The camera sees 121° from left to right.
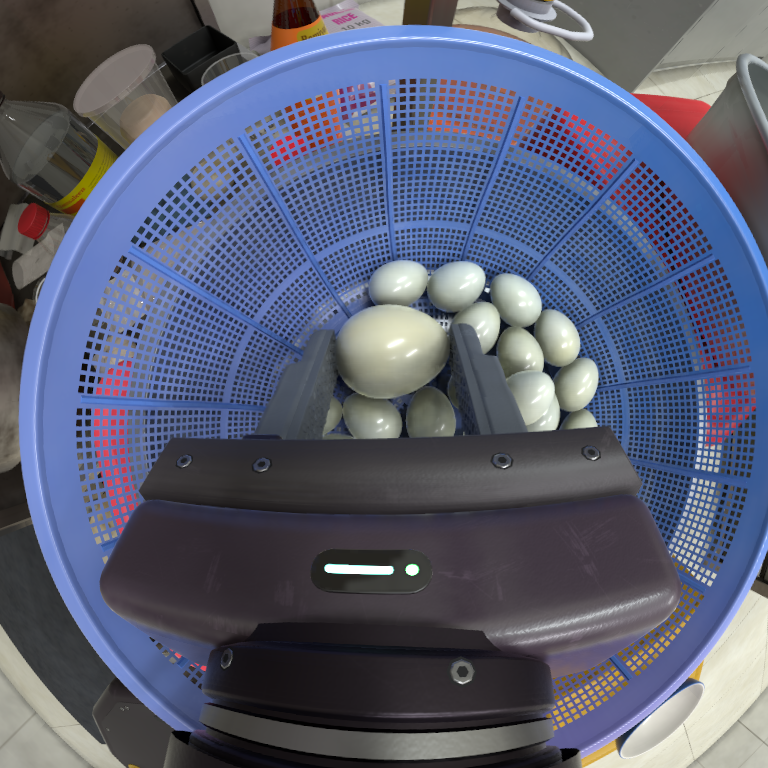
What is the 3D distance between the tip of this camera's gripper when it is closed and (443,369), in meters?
0.033

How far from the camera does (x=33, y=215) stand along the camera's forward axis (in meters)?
0.234

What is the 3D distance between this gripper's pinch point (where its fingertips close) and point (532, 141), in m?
0.186

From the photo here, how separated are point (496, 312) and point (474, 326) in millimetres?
15

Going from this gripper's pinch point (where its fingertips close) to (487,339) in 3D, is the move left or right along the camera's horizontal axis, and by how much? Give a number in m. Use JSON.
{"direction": "right", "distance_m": 0.043}

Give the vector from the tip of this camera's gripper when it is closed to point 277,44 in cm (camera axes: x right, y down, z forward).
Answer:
(-10.1, -29.1, 5.3)

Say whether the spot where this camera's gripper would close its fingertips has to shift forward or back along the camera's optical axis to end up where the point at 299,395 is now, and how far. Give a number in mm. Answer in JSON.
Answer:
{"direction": "back", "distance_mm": 46}

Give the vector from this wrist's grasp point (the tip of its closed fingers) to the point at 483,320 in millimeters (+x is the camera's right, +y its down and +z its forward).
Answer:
(41, -12, -4)

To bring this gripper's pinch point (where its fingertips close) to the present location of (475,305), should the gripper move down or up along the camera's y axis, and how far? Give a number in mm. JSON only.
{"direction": "up", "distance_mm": 19}

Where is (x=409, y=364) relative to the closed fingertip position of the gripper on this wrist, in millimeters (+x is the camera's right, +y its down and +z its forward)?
(6, 10, -22)

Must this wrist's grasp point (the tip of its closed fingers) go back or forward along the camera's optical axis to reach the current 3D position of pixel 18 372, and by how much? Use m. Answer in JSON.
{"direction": "forward", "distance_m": 0.085}

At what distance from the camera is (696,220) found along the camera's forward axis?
0.094m

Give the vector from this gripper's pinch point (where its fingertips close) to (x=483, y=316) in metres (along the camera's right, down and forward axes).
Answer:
(0.041, -0.013, -0.003)

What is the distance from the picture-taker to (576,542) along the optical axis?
0.051 m

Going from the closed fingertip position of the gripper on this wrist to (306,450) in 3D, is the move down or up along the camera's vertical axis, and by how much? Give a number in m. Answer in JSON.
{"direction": "down", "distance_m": 0.032}

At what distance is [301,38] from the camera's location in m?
0.211

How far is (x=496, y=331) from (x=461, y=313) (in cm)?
1.8

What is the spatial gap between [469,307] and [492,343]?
0.066 ft

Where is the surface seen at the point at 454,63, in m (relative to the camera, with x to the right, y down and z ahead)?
(0.023, -0.106, 0.085)

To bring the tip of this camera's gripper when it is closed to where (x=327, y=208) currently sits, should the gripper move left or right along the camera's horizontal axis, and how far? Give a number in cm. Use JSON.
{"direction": "left", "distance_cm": 2.9}
